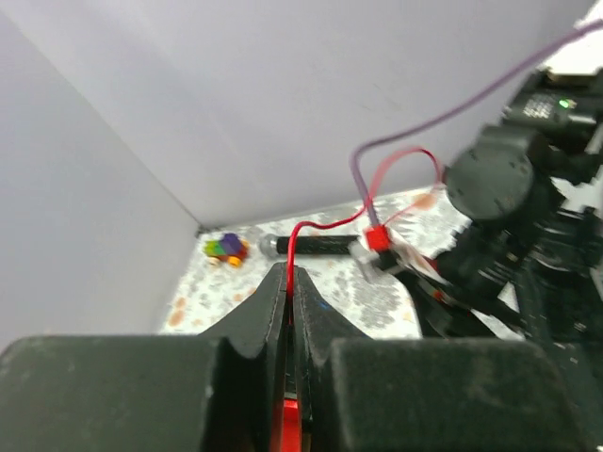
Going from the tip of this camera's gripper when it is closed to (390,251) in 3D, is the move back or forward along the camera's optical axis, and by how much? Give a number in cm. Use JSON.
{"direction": "forward", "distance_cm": 15.6}

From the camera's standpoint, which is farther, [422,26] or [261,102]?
[261,102]

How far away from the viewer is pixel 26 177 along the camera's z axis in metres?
0.65

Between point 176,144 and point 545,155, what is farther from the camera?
point 176,144

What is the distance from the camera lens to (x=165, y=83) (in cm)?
71.5

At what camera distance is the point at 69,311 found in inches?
26.75

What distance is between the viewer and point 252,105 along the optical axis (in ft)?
2.37

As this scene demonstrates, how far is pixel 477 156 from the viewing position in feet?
0.86

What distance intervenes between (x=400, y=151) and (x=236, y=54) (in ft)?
1.20

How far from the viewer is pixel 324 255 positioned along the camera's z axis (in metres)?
0.76

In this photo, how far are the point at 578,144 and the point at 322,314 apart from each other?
0.30 m

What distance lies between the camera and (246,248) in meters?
0.87

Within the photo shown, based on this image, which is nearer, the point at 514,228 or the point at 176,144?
the point at 514,228

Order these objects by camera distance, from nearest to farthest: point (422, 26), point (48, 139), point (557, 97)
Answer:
1. point (557, 97)
2. point (422, 26)
3. point (48, 139)

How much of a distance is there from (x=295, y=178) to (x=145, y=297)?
436 mm

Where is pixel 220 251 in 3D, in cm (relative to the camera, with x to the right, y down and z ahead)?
(-16.9, 5.2, 85.6)

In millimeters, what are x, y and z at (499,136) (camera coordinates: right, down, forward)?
(144, -65, 255)

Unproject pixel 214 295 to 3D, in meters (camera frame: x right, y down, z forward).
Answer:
(-0.179, 0.148, 0.832)

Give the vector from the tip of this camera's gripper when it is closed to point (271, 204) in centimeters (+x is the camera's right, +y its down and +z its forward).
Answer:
(-5.5, -8.0, 78.4)

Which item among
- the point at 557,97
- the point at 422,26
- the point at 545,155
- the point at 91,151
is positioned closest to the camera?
the point at 545,155

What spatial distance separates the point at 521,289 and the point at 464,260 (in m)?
0.31

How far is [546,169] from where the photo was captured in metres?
0.28

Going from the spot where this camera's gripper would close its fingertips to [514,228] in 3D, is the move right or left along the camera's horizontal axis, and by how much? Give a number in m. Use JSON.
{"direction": "right", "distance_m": 0.169}

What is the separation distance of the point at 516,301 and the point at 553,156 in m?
0.34

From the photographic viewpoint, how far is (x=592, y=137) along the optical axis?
0.28 meters

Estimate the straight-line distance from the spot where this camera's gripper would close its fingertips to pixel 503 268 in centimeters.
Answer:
23.3

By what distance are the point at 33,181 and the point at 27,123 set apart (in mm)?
106
